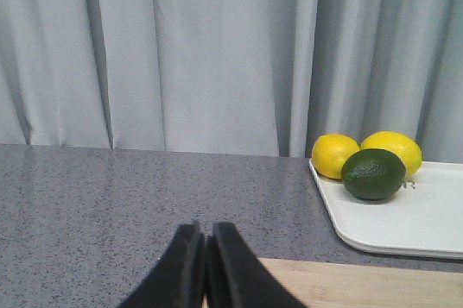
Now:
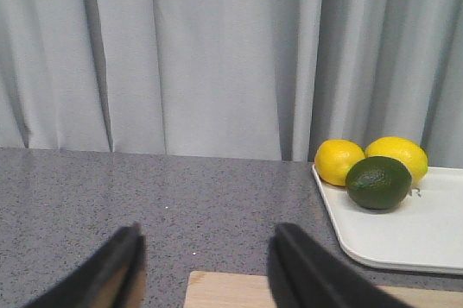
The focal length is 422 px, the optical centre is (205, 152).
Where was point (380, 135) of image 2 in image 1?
[376, 130]
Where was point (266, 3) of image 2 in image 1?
[263, 1]
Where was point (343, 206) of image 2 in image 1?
[339, 197]
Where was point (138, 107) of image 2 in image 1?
[138, 103]
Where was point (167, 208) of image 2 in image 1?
[166, 199]
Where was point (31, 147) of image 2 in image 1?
[32, 143]
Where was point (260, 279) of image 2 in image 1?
hidden
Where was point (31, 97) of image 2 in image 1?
[33, 93]
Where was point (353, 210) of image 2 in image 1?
[349, 200]
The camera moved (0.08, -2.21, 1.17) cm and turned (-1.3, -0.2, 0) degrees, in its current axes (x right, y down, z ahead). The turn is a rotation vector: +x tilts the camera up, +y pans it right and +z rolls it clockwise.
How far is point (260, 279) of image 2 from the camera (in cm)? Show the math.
In image 1: hidden, so can't triangulate
Depth by eye ≈ 37.3 cm
